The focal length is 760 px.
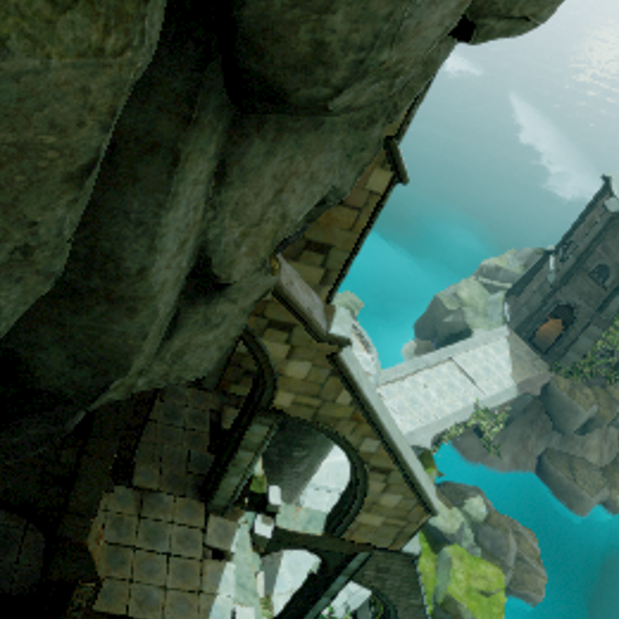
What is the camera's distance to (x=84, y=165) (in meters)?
4.23

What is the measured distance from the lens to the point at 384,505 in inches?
846

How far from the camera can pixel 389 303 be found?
189 ft

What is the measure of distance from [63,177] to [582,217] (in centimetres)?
4441

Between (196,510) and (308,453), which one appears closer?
(196,510)

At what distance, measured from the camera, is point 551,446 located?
46.5 meters

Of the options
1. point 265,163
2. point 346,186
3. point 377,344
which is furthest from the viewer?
point 377,344

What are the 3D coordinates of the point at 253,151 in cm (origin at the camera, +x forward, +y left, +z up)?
(663, 52, 140)

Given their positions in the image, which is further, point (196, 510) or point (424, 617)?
point (424, 617)

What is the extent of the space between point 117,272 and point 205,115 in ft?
5.37

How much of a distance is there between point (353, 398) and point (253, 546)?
6259 mm

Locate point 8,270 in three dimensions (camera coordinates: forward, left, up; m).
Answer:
(4.60, 1.90, 0.25)

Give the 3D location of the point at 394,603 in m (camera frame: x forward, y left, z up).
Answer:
(25.53, -2.60, -9.53)

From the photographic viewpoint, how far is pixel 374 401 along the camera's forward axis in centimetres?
1875

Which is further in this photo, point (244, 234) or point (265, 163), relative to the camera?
point (244, 234)

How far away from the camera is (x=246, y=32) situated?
4.45 meters

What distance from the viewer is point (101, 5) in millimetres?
3540

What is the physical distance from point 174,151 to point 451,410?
35960 millimetres

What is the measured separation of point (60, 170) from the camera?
4174 millimetres

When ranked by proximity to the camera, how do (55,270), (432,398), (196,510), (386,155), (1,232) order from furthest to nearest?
(432,398)
(196,510)
(386,155)
(55,270)
(1,232)

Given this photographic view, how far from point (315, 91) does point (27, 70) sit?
6.67 ft

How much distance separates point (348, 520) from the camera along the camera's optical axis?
2201 centimetres

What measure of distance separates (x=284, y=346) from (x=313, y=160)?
9844 millimetres
